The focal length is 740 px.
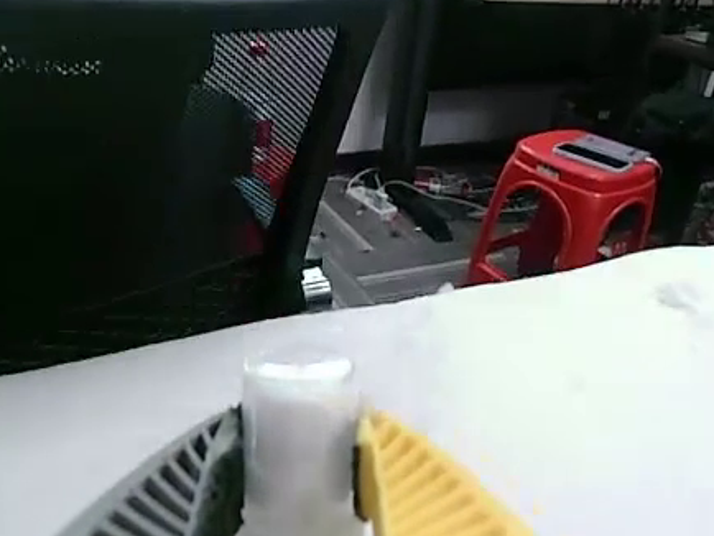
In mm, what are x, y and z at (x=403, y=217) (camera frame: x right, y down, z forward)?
(143, -153, 2272)

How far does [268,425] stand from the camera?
120mm

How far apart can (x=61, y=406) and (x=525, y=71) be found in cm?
225.9

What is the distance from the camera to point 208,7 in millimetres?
439

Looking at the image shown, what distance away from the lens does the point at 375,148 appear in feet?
8.397

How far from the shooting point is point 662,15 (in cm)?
190.3

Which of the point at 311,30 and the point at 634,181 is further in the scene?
the point at 634,181

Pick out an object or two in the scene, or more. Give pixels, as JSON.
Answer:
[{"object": "black mesh chair", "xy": [45, 163]}]

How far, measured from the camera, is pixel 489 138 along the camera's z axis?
2.617m

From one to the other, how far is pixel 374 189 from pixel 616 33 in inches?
33.52

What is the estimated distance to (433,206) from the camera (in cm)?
234.4

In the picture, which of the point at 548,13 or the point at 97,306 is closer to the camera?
the point at 97,306

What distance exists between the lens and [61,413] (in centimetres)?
38.6

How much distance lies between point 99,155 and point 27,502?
26.6cm

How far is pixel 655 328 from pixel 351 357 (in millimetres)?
210

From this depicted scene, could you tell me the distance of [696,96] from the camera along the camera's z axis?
1.832 m

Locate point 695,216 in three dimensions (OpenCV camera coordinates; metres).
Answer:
(0.835, -0.128, 1.884)

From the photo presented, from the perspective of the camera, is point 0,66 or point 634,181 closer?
point 0,66
